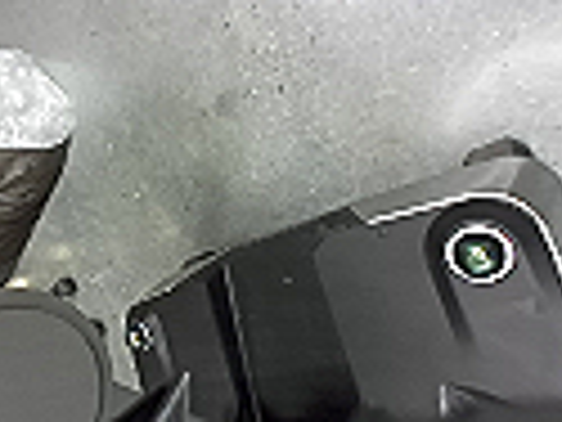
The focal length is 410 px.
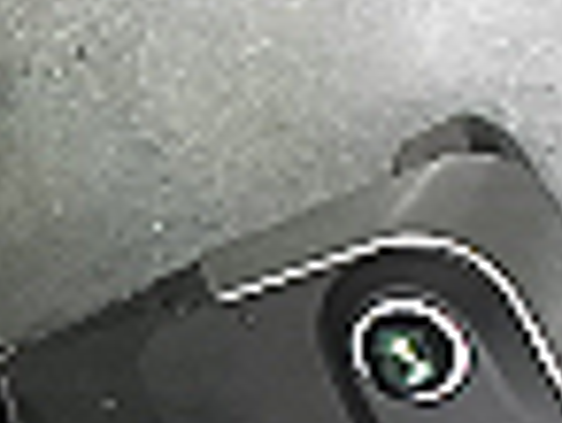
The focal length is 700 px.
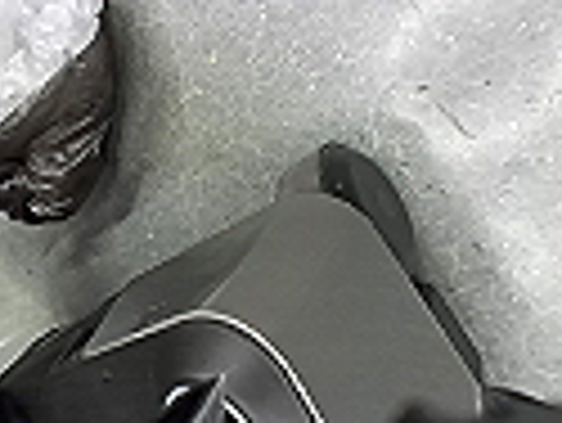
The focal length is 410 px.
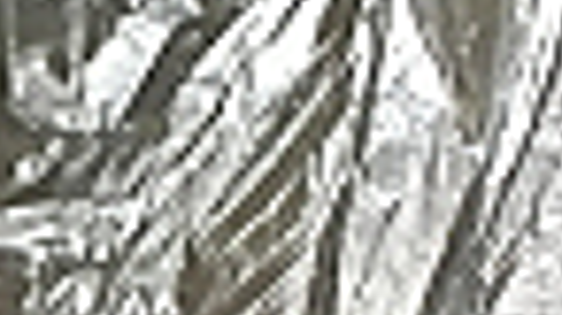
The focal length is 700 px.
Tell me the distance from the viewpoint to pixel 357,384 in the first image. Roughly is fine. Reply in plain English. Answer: About 454 millimetres from the camera.
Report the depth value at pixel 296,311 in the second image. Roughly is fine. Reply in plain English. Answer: I'd estimate 388 millimetres.
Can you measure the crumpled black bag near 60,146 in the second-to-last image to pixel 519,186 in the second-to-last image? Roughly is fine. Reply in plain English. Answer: Approximately 496 millimetres.
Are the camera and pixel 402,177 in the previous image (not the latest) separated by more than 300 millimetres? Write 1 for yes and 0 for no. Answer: 1
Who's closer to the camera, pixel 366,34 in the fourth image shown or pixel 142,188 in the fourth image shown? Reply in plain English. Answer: Pixel 142,188 in the fourth image shown is closest.
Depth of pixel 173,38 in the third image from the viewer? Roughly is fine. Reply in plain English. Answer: It's roughly 453 millimetres from the lens.
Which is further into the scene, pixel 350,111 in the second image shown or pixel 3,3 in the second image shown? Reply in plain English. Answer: That's pixel 3,3 in the second image shown.
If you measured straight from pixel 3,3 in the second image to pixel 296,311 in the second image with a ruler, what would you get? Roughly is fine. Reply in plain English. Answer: Around 540 millimetres, point to point.
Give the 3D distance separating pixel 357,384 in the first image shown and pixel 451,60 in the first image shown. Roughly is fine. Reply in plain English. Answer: About 464 millimetres, straight-line.
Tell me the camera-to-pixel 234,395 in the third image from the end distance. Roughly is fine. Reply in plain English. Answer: Pixel 234,395 in the third image from the end sits about 412 millimetres away.
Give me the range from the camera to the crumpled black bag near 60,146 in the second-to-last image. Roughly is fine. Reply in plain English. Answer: It's roughly 492 millimetres from the lens.
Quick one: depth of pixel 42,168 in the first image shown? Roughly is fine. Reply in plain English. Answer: 442 millimetres from the camera.
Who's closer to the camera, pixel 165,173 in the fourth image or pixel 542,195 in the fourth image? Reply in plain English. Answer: The nearer one is pixel 165,173 in the fourth image.
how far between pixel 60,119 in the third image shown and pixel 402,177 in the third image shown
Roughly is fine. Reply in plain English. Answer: Best guess: 383 millimetres.
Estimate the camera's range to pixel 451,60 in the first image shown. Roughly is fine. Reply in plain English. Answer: That's 597 millimetres.
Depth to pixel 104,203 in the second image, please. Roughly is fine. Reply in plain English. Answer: The depth is 738 millimetres.
